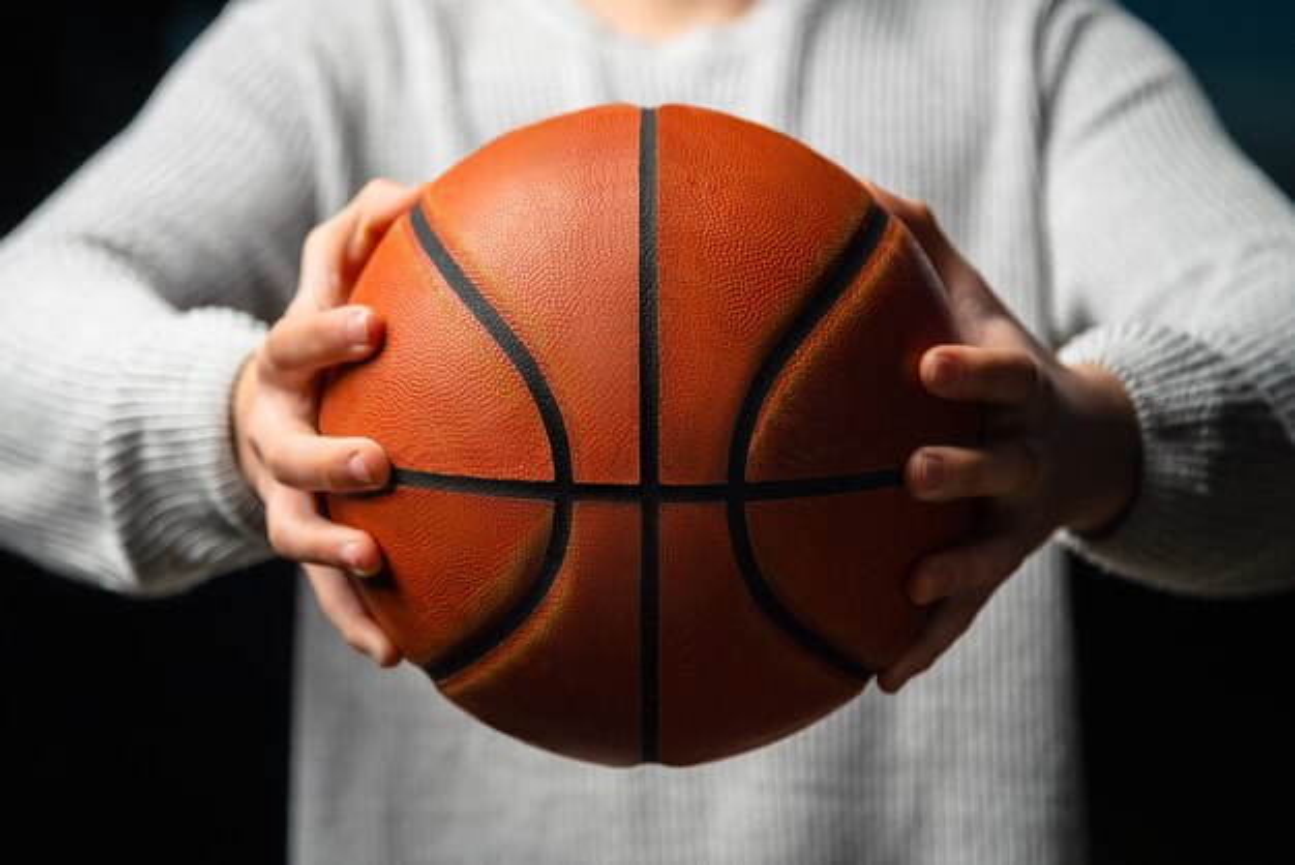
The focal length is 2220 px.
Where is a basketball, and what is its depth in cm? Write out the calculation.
Location: (648, 435)
Edges: (642, 112), (654, 758)
Span in the image = √((654 - 642)² + (758 - 112)²) = 646 px
Real span ≈ 24.0 cm
Distance = focal length × real span / span in the image = 2220 × 24.0 / 646 = 82.5 cm
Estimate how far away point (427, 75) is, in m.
1.160
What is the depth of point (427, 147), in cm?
115.5
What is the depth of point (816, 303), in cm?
83.0
